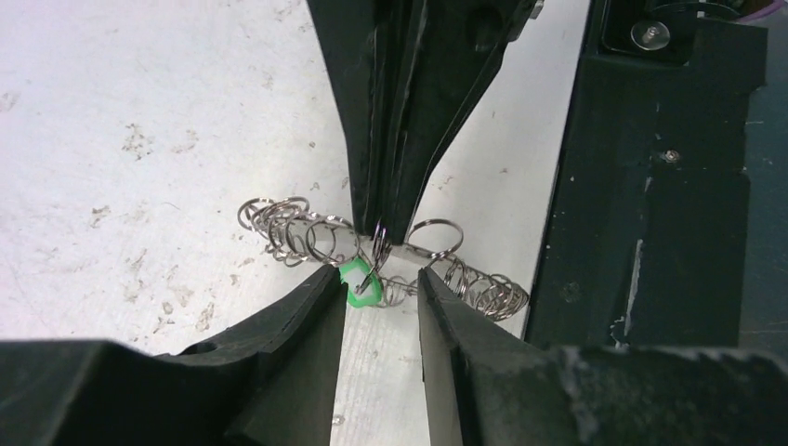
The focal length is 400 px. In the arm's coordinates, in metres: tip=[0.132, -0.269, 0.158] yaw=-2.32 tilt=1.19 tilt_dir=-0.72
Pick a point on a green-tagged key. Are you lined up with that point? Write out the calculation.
Green-tagged key: pixel (354, 271)
Going straight down, the gripper lands at: (384, 284)
Gap right in the image ~ -0.013 m
Gap up in the image ~ 0.005 m
Image right, in the arm's axes = (cos(yaw), sin(yaw)) = (cos(-2.32), sin(-2.32)) = (-0.681, -0.732)
Image up, in the arm's axes = (-sin(yaw), cos(yaw)) = (0.732, -0.681)
Move = gap right * image right + gap up * image up = -0.013 * (-0.681, -0.732) + 0.005 * (0.732, -0.681) = (0.013, 0.006) m
New position = tip + move = (0.132, -0.269) + (0.013, 0.006) = (0.145, -0.263) m
Length of the move = sqrt(0.013**2 + 0.006**2) = 0.014 m
Lined up (within 0.02 m)? 0.014 < 0.02, so yes
